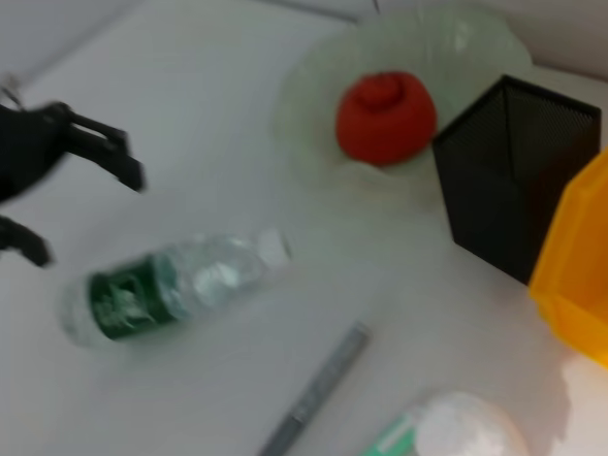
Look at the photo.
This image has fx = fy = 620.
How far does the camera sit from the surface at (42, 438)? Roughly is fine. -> About 49 centimeters from the camera.
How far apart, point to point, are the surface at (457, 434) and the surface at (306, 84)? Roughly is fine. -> Somewhere around 37 centimeters.
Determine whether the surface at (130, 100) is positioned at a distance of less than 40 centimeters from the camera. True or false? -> False
